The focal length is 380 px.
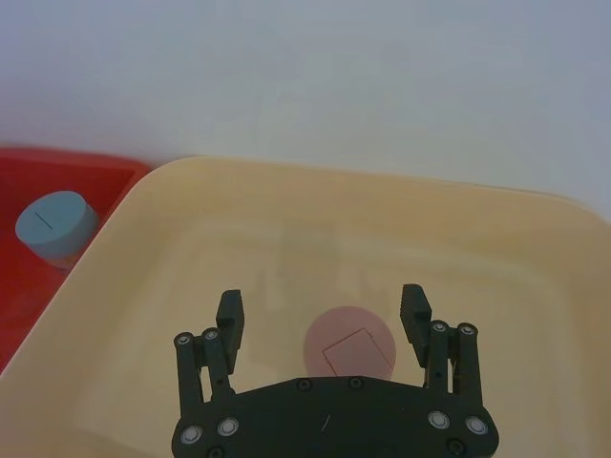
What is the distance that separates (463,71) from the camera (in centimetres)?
20.8

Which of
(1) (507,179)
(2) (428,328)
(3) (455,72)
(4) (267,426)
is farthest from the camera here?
(1) (507,179)

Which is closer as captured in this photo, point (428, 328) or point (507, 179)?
point (428, 328)

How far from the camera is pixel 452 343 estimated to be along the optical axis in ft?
0.480

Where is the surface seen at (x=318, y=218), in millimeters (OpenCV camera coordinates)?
(10, -9, 325)

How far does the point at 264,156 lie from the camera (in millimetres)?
296

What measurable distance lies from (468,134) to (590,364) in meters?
0.171

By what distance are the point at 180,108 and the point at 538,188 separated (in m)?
0.263

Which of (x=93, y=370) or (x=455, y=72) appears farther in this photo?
(x=93, y=370)

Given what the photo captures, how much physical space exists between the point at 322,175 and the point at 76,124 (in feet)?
0.709

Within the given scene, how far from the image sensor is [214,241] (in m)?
0.343

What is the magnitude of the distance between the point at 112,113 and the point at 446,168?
26.2 centimetres

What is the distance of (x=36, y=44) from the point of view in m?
0.266

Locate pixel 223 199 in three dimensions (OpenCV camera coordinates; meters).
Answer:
(-0.074, -0.026, 0.334)

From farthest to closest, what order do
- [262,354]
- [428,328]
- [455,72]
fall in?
[262,354], [455,72], [428,328]

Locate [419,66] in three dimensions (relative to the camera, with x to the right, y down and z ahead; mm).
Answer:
(64, -93, 212)

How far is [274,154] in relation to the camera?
11.45 inches

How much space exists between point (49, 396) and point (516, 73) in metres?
0.332

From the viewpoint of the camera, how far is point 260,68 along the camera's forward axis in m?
0.238

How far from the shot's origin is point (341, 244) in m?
0.330

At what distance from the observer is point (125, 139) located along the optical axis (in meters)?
0.318

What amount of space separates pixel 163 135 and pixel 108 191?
0.085 m

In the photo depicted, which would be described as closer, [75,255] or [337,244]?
[75,255]
